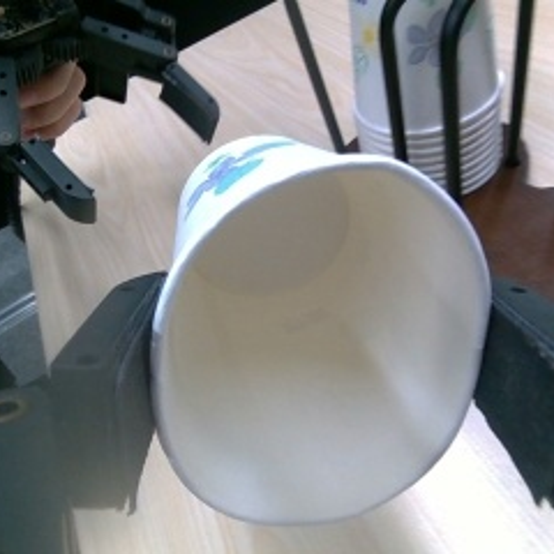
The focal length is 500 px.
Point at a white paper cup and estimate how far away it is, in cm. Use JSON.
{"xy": [324, 305], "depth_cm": 14.5}
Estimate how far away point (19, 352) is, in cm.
128.2
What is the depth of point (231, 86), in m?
0.440
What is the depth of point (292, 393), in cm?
11.5
